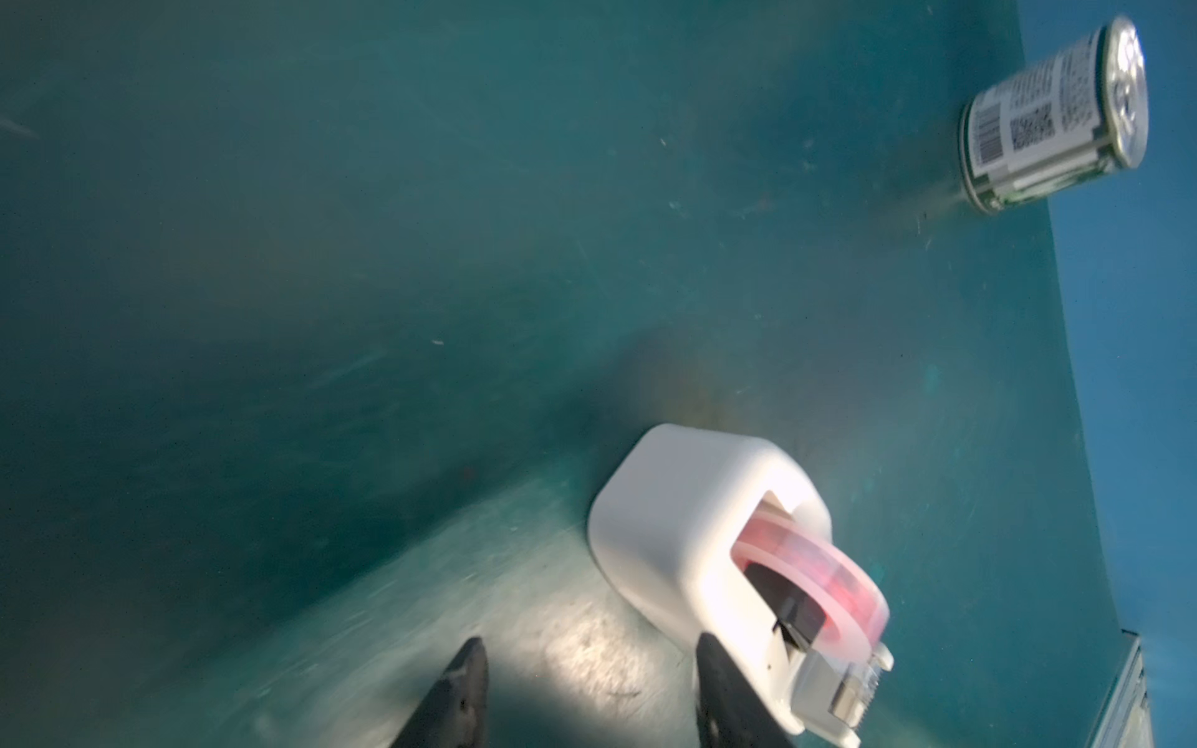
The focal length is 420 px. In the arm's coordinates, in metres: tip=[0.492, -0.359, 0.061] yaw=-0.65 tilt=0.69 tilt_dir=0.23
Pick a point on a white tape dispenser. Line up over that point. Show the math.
White tape dispenser: pixel (708, 531)
Where the gripper would land: (535, 562)
Offset right in the picture ≈ 0.029 m
Offset up in the picture ≈ 0.016 m
Picture right, in the arm's axes = (cos(yaw), sin(yaw)) = (cos(-0.65), sin(-0.65)) = (0.796, -0.605)
Picture up, in the arm's axes = (-sin(yaw), cos(yaw)) = (0.605, 0.796)
Move = offset right × picture right + offset up × picture up = 0.029 × (0.796, -0.605) + 0.016 × (0.605, 0.796) = (0.033, -0.005) m
Target = tip + move = (0.492, -0.359) + (0.033, -0.005) = (0.525, -0.364) m
Distance to move = √(0.033² + (-0.005)²) = 0.033 m
Lined up already (within 0.02 m)? 0.033 ≥ 0.02, so no
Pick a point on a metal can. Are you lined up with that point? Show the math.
Metal can: pixel (1053, 128)
Where the gripper would land: (535, 562)
Offset right in the picture ≈ 0.275 m
Offset up in the picture ≈ 0.182 m
Picture right, in the arm's axes = (cos(yaw), sin(yaw)) = (cos(-0.65), sin(-0.65)) = (0.796, -0.605)
Picture up, in the arm's axes = (-sin(yaw), cos(yaw)) = (0.605, 0.796)
Move = offset right × picture right + offset up × picture up = 0.275 × (0.796, -0.605) + 0.182 × (0.605, 0.796) = (0.329, -0.022) m
Target = tip + move = (0.492, -0.359) + (0.329, -0.022) = (0.821, -0.381) m
Distance to move = √(0.329² + (-0.022)²) = 0.330 m
Lined up (within 0.02 m)? 0.330 ≥ 0.02, so no
